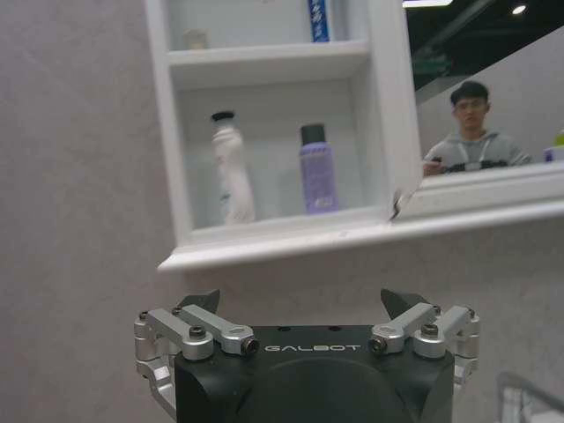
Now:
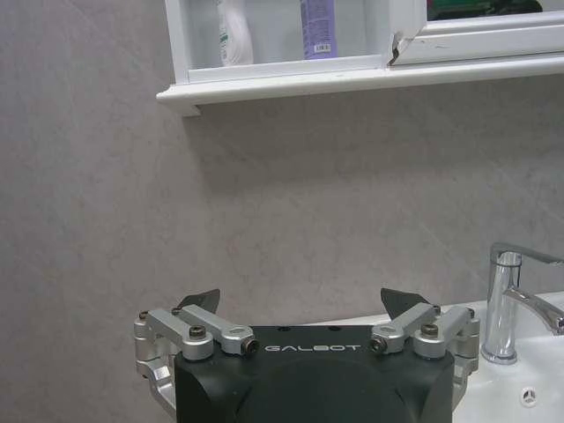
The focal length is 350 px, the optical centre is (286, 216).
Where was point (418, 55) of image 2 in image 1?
[417, 211]
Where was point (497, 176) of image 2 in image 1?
[493, 297]
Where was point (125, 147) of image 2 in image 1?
[117, 291]
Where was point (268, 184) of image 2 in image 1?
[269, 322]
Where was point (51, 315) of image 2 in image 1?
out of view
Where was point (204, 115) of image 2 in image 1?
hidden
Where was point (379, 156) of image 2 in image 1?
[379, 286]
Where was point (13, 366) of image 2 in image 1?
out of view
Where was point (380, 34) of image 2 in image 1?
[378, 184]
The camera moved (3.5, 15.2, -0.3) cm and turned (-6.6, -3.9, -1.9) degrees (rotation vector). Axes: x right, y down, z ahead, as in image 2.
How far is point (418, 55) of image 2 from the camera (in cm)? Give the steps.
Match in image 1: (417, 211)
Lens distortion: small
With the camera's turn undone = (417, 211) rotated by (6.6, 3.9, 1.9) degrees = (447, 175)
Parallax in y = 175 − 55 = 120 px
Pixels from centre = 175 − 216 = -41 px
Depth = (focal length × move down − pixels from centre × move ahead) / parallax = (350 × 15.2 − (-41) × (-0.3)) / 120 = (5320 − 12.3) / 120 = 5307.7 / 120 = 44.2 cm
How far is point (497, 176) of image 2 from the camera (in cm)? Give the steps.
Match in image 1: (493, 297)
Lens distortion: small
With the camera's turn undone = (493, 297) rotated by (6.6, 3.9, 1.9) degrees = (519, 265)
Parallax in y = 265 − 176 = 89 px
Pixels from centre = 265 − 216 = 49 px
Depth = (focal length × move down − pixels from centre × move ahead) / parallax = (350 × 15.2 − 49 × (-0.3)) / 89 = (5320 − (-14.7)) / 89 = 5334.7 / 89 = 59.9 cm
